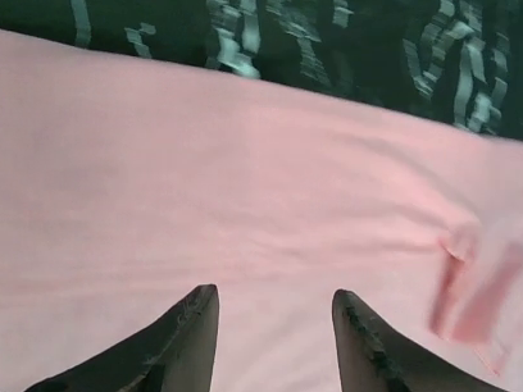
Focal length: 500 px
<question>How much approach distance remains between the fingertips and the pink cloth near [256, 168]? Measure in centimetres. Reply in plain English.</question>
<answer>Along the tool axis, the pink cloth near [256, 168] sits beyond the tool tip by 13.5 centimetres.</answer>
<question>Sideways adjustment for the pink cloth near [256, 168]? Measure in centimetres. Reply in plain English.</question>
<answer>The lateral shift required before the jaws line up with the pink cloth near [256, 168] is 1.4 centimetres left.</answer>
